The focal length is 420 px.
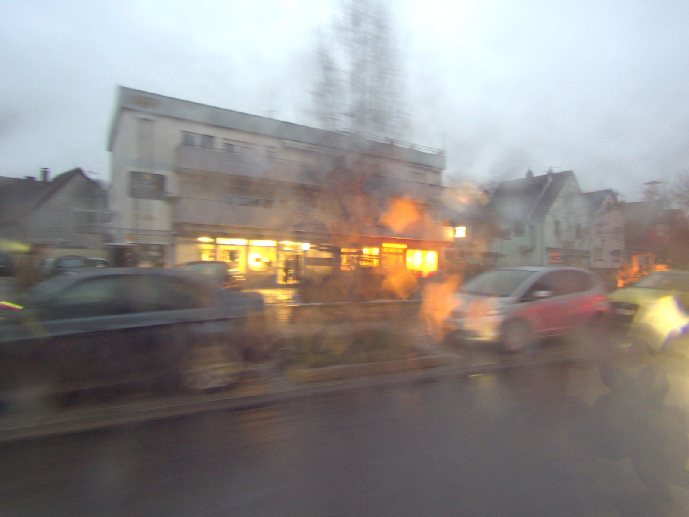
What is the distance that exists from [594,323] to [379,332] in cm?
469

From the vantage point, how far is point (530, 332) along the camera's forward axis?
7730mm

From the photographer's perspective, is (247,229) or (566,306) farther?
(247,229)

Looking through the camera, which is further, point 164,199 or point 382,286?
point 164,199

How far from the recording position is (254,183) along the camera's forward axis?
86.1 feet

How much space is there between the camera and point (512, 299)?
25.3ft

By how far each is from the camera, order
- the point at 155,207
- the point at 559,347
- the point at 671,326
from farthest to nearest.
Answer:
the point at 155,207 → the point at 671,326 → the point at 559,347

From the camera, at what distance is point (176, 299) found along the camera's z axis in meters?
4.92

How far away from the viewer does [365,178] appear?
7223mm

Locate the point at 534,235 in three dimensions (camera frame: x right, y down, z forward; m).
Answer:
(18.45, -2.20, 41.67)

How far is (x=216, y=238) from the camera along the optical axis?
25037 mm

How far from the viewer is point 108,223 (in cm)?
2175

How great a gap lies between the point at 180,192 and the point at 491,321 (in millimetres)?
20891

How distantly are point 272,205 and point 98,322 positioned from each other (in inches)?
845

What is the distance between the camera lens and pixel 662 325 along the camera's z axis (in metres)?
9.85

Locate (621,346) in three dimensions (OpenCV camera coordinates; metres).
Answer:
(6.59, 2.01, 10.20)

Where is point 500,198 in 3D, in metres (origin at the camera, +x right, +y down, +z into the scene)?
(5.00, -1.85, 13.71)

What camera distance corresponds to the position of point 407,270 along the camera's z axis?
15.4 metres

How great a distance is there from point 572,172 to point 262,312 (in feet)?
151

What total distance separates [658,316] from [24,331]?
11.8m

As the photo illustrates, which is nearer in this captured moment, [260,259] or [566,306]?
[566,306]

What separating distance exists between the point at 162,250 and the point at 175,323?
20401 millimetres

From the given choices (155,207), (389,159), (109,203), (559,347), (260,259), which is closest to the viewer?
(389,159)
